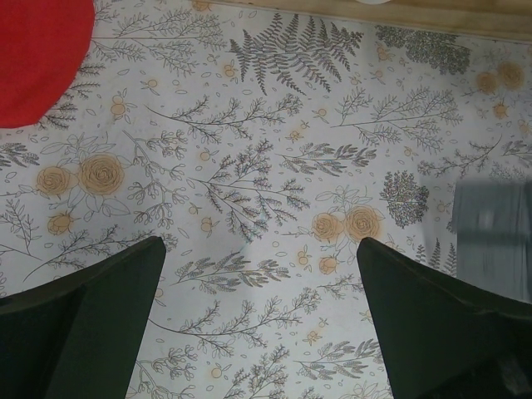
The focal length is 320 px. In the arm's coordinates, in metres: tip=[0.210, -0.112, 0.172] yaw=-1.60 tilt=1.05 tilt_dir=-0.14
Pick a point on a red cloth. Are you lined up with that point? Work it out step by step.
Red cloth: at (45, 33)
Going straight down, the gripper lands at: (230, 251)
Error right in the picture ≈ -0.168 m
Error up in the picture ≈ 0.186 m
Picture right, in the arm's axes = (cos(yaw), sin(yaw)) = (cos(-1.60), sin(-1.60)) = (-0.029, -1.000)
Picture up, in the arm's axes = (-sin(yaw), cos(yaw)) = (1.000, -0.029)
Move = error right * picture right + error up * picture up = -0.168 * (-0.029, -1.000) + 0.186 * (1.000, -0.029) = (0.191, 0.163) m
Target = tip + move = (0.210, -0.112) + (0.191, 0.163) = (0.401, 0.051) m
Distance to move = sqrt(0.191^2 + 0.163^2) = 0.251 m
Lined up (within 0.02 m)? 0.251 >= 0.02, so no
